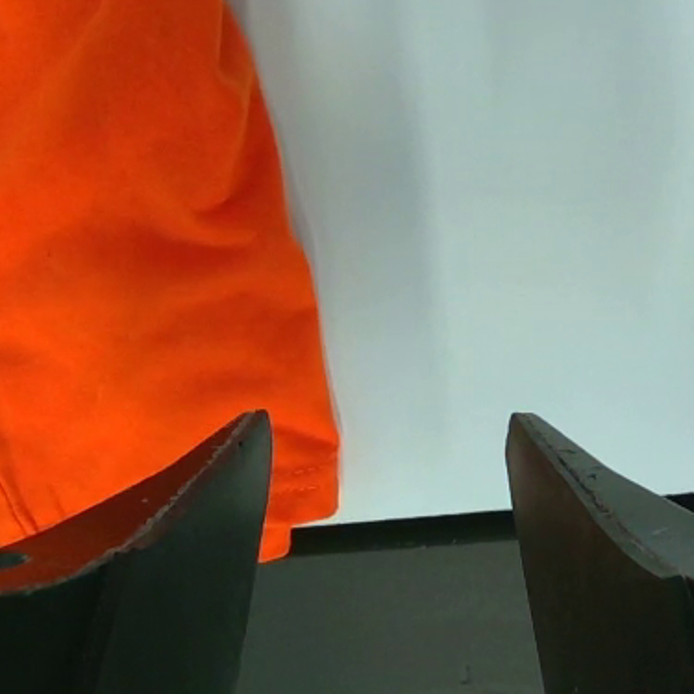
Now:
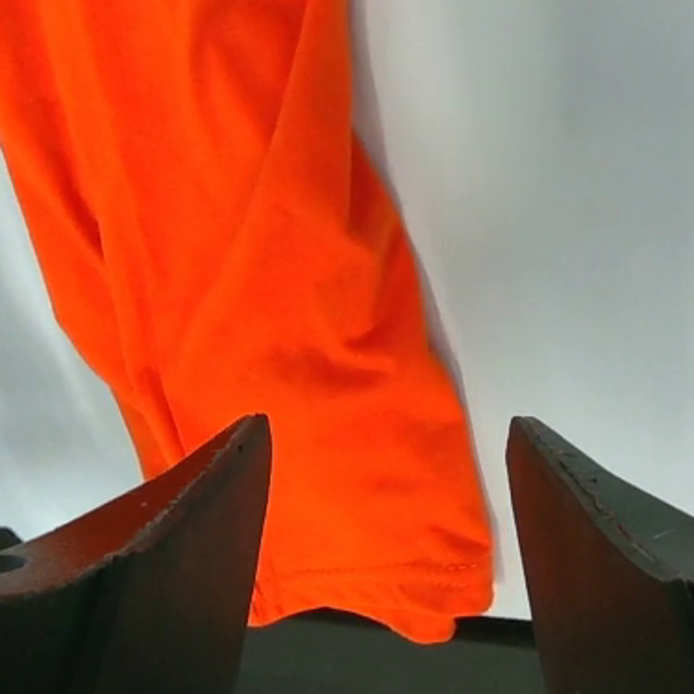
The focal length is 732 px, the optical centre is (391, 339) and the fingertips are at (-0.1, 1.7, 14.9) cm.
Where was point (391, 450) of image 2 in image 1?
[238, 339]
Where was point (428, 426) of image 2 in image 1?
[280, 313]
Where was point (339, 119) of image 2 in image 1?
out of view
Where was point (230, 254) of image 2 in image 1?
[36, 100]
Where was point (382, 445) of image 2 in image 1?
[228, 333]
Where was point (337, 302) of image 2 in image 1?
[188, 164]
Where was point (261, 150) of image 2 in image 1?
out of view
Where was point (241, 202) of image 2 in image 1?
[55, 36]
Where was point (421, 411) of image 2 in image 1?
[277, 295]
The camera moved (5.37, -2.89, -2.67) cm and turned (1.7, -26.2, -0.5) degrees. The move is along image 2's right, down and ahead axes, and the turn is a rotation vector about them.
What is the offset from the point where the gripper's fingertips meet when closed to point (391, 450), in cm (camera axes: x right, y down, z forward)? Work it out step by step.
Match in image 1: (238, 339)
Lens distortion: small
With the camera's turn undone = (238, 339) rotated by (-1.7, 26.2, 0.5) degrees = (579, 361)
Disparity in x = 579 − 391 = 188 px
Pixels from centre = 579 − 391 = 188 px
Depth = (focal length × move right − pixels from centre × move ahead) ÷ disparity = (732 × 5.37 − 188 × (-2.67)) ÷ 188 = (3930.84 − (-501.96)) ÷ 188 = 4432.8 ÷ 188 = 23.6 cm
Right of the camera = (x − centre x) × depth ÷ focal length = (391 − 391) × 23.6 ÷ 732 = 0.0 cm
Down from the camera = (y − centre y) × depth ÷ focal length = (450 − 339) × 23.6 ÷ 732 = 3.6 cm
Offset = (right, down, depth) − fingertips = (0.0, 3.6, 23.6) − (-0.1, 1.7, 14.9) = (0.1, 1.9, 8.7) cm
Is that point where the fingertips would close? no
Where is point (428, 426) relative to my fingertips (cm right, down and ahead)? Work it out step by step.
Match in image 1: (280, 313)
Lens distortion: small
With the camera's turn undone = (280, 313) rotated by (-1.7, 26.2, 0.5) degrees = (623, 335)
Disparity in x = 623 − 428 = 195 px
Pixels from centre = 623 − 391 = 232 px
Depth = (focal length × move right − pixels from centre × move ahead) ÷ disparity = (732 × 5.37 − 232 × (-2.67)) ÷ 195 = (3930.84 − (-619.44)) ÷ 195 = 4550.28 ÷ 195 = 23.3 cm
Right of the camera = (x − centre x) × depth ÷ focal length = (428 − 391) × 23.3 ÷ 732 = 1.2 cm
Down from the camera = (y − centre y) × depth ÷ focal length = (426 − 339) × 23.3 ÷ 732 = 2.8 cm
Offset = (right, down, depth) − fingertips = (1.2, 2.8, 23.3) − (-0.1, 1.7, 14.9) = (1.3, 1.1, 8.4) cm
Is that point where the fingertips would close? no
